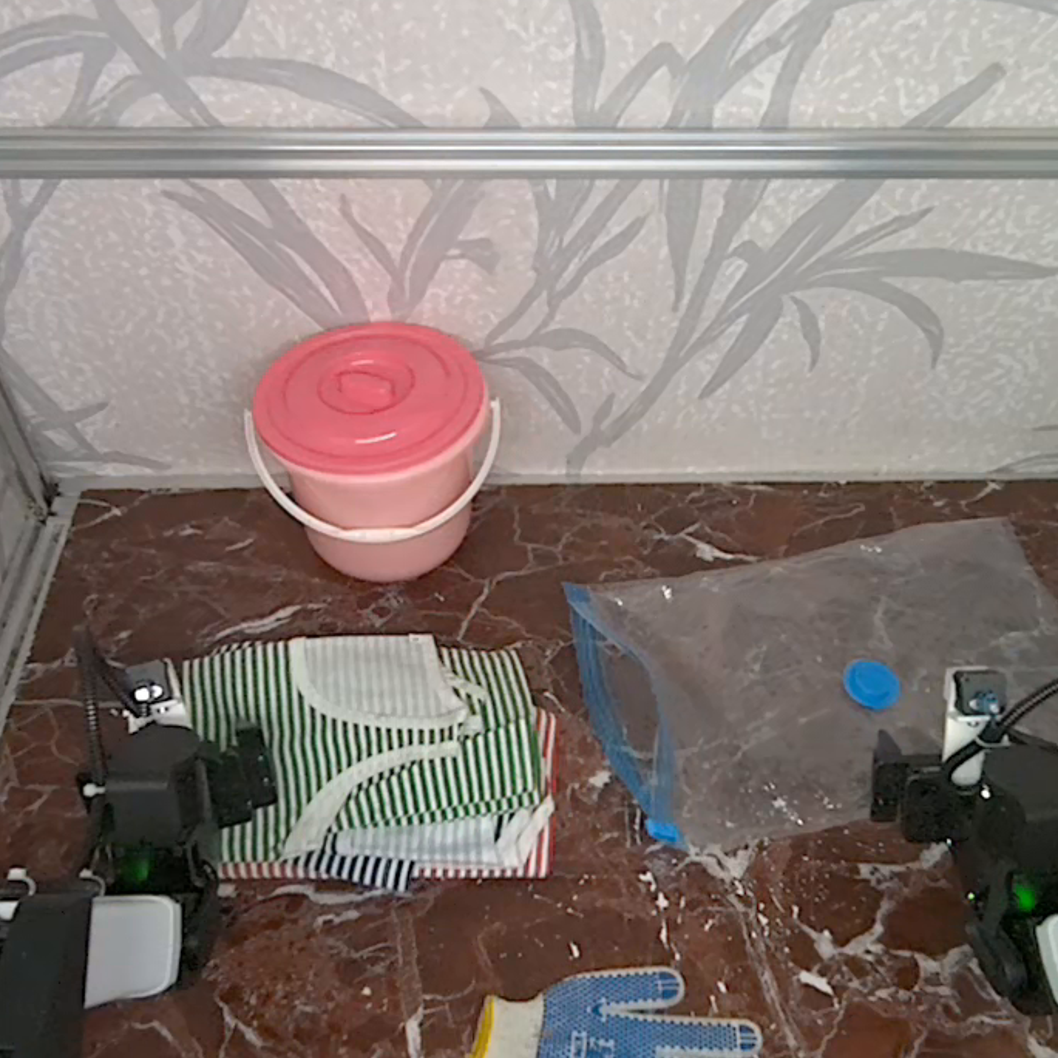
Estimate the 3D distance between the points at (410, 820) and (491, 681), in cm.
15.0
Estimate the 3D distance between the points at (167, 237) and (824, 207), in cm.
59.9
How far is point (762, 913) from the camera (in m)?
0.922
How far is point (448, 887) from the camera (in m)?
0.938
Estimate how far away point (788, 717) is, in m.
1.052
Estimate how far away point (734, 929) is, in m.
0.918
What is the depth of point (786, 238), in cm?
105.0
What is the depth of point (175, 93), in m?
0.937
